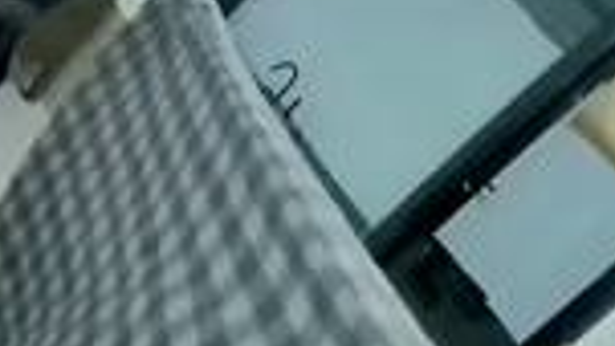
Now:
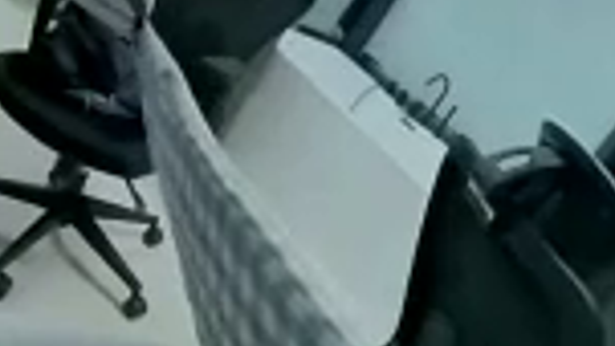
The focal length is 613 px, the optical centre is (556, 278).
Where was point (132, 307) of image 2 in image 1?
out of view
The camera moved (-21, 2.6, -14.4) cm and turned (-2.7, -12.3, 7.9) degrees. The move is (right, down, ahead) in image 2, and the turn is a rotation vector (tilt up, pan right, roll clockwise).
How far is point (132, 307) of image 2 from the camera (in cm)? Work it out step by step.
In image 1: out of view, so can't triangulate
Estimated depth: about 153.9 cm
